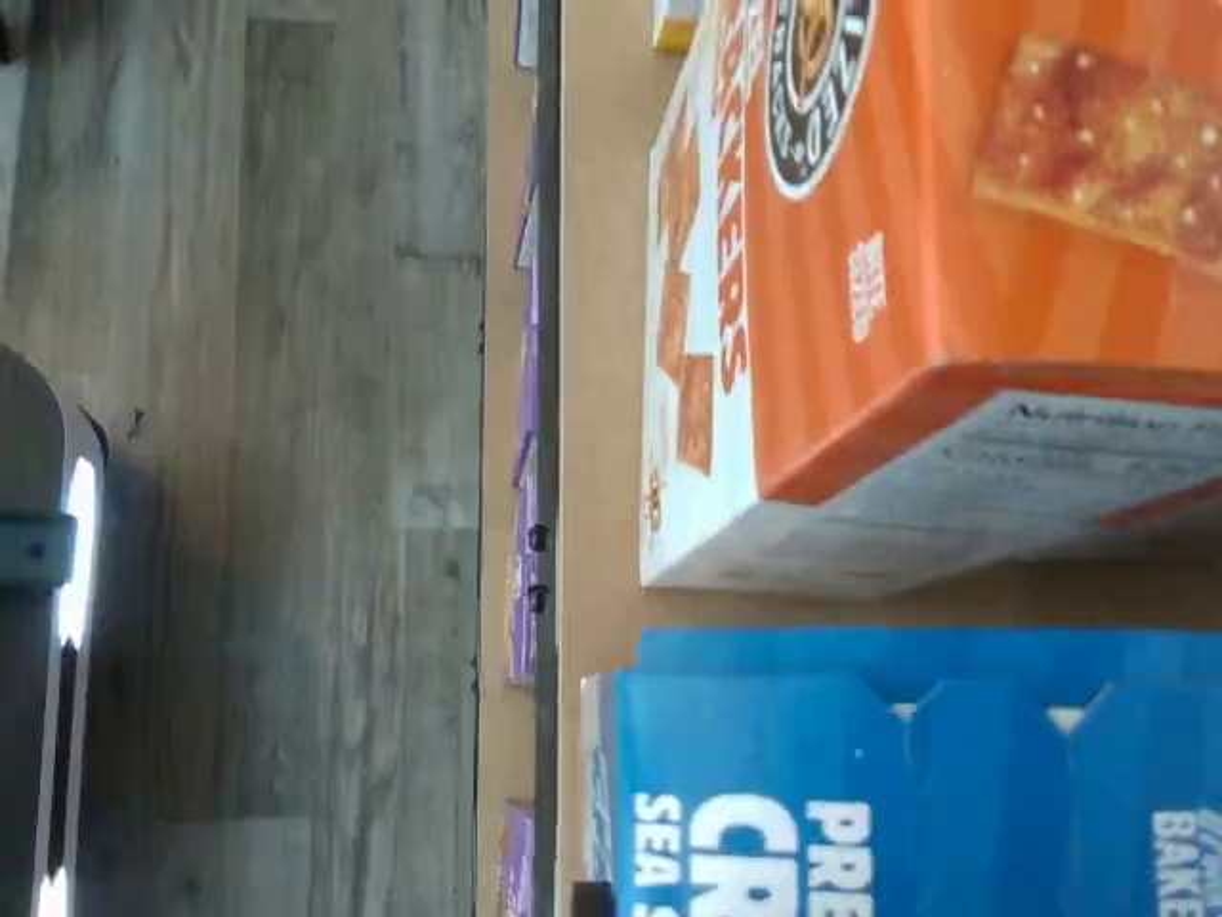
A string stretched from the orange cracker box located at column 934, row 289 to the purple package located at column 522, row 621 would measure 0.672 meters.
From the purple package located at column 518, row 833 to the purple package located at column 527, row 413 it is 0.293 meters.
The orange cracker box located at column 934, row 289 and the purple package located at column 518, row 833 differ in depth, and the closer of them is the orange cracker box.
